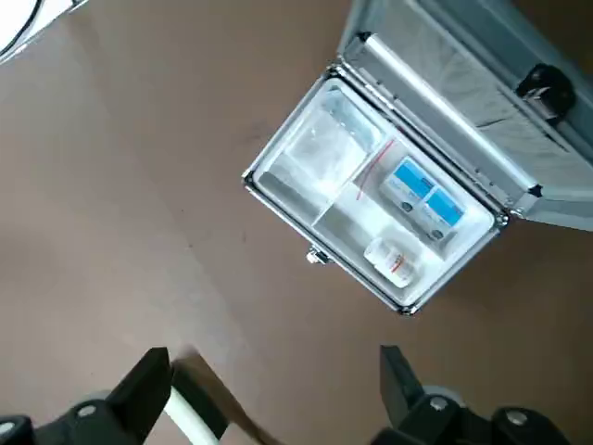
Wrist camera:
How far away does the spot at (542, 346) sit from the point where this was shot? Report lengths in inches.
20.9 in
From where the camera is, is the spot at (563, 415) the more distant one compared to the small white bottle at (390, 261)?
Yes
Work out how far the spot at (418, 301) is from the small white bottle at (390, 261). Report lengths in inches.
2.2 in
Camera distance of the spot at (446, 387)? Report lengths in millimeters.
564 mm
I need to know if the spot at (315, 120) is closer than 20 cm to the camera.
No
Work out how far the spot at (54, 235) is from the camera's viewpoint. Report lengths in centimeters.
56.5 cm
